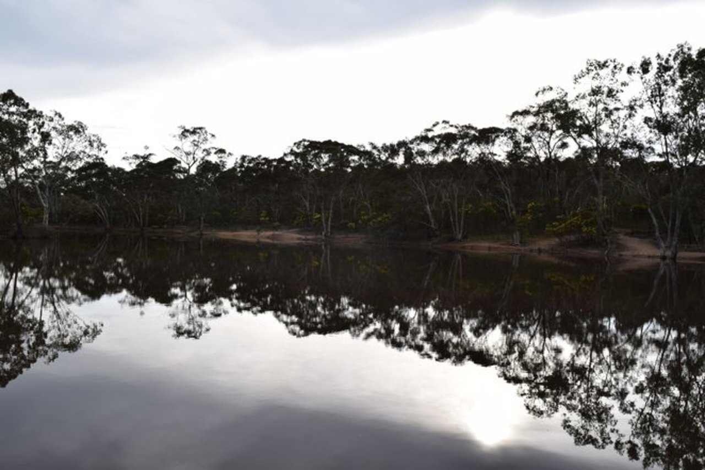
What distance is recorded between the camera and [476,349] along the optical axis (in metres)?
10.4

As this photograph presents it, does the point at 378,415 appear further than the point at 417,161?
No

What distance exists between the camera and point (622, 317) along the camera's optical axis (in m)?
14.4

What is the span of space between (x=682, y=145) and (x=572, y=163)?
27.3m

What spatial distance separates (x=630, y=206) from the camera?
51.2 m

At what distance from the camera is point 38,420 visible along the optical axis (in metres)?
6.00

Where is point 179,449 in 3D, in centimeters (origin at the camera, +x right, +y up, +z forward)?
(-162, -200, 535)

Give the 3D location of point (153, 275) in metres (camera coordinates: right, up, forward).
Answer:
(-7.56, -1.53, 21.78)

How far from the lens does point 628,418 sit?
6.86 meters

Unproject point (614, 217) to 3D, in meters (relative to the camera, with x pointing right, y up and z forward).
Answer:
(23.24, 1.52, 50.75)

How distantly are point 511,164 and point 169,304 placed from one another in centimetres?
4419

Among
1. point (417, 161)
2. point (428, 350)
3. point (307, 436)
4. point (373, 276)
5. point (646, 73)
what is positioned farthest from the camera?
point (417, 161)

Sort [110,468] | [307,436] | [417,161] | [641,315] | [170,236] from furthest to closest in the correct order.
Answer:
[170,236]
[417,161]
[641,315]
[307,436]
[110,468]

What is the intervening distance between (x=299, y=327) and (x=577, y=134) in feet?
118

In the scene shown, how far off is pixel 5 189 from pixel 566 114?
6921 centimetres

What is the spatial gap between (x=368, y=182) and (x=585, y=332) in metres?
57.2

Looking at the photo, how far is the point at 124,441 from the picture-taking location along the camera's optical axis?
218 inches

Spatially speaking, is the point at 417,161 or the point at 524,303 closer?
the point at 524,303

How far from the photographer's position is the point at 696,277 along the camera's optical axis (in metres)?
25.5

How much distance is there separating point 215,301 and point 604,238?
3649 cm

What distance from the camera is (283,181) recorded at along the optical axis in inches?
2926

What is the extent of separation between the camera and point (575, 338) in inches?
457

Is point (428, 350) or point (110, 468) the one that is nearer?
point (110, 468)
